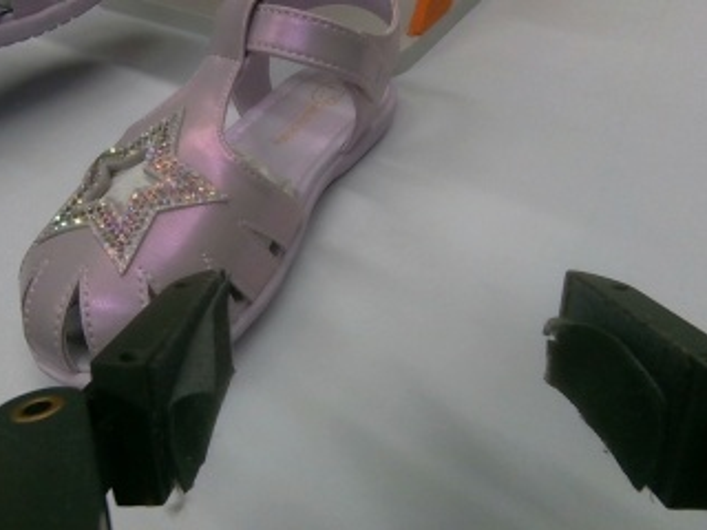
The z-distance from the camera to the point at (294, 350) is 0.149 m.
The camera is separated from the point at (336, 73) by 0.154 m.
The point at (54, 394) lies at a distance from the point at (690, 29) of about 0.346 m.
Measured from the camera, the point at (482, 82) sits behind the point at (447, 489) by 0.121 m.
